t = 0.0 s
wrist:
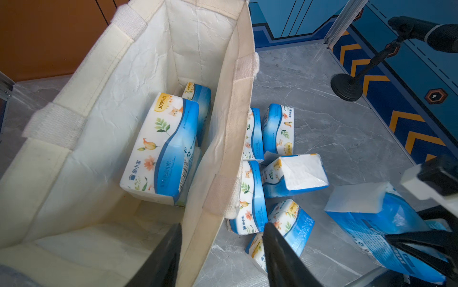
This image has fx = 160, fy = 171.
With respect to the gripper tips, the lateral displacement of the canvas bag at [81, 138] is 154mm left.
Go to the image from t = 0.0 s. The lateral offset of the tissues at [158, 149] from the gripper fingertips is 84mm left.
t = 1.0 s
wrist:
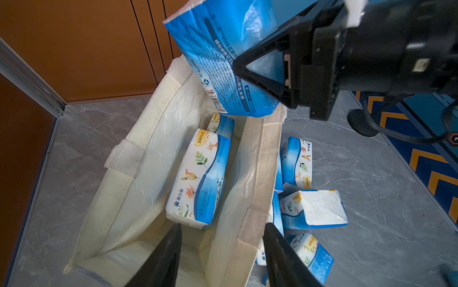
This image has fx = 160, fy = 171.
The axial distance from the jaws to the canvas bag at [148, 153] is 132mm.
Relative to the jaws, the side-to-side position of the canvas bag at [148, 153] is 107mm left.
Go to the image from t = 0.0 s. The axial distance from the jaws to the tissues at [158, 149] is 115mm.
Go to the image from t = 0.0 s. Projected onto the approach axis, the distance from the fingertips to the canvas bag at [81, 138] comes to 93mm.
